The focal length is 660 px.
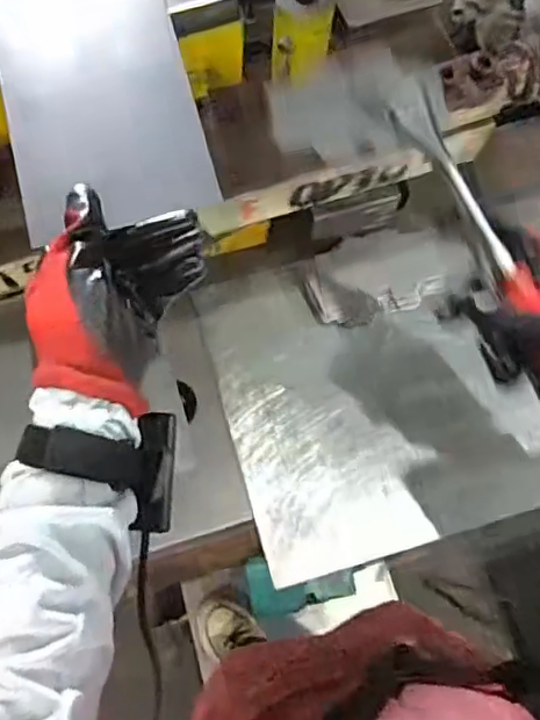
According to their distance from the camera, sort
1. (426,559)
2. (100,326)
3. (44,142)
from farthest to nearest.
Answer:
(426,559), (44,142), (100,326)

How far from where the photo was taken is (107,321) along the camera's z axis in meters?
0.35

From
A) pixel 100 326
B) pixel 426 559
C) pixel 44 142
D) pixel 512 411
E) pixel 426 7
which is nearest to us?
pixel 100 326

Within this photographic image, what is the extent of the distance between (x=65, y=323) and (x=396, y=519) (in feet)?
1.09

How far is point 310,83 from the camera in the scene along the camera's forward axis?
41.2cm

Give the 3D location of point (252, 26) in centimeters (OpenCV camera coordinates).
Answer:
(-1.4, -26.4, 50.2)

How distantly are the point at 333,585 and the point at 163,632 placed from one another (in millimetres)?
357

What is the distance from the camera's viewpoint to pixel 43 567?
1.055 feet

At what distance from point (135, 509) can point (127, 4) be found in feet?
1.08

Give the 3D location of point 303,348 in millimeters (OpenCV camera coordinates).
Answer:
(29, -10, 586)

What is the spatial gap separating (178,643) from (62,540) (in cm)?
111.0

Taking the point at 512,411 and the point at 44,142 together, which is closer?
the point at 44,142

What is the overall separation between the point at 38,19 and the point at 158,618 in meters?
1.17

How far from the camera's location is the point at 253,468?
0.56 metres

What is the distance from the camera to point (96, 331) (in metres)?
0.35

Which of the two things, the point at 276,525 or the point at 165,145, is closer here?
the point at 165,145

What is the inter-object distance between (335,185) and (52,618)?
1.188ft

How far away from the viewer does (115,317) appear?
361mm

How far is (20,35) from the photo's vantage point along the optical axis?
1.351 ft

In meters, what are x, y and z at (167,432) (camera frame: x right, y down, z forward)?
(-0.062, 0.043, 0.399)

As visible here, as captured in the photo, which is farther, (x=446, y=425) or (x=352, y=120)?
(x=446, y=425)

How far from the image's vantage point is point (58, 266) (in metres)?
0.36

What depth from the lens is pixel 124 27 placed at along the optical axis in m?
0.42
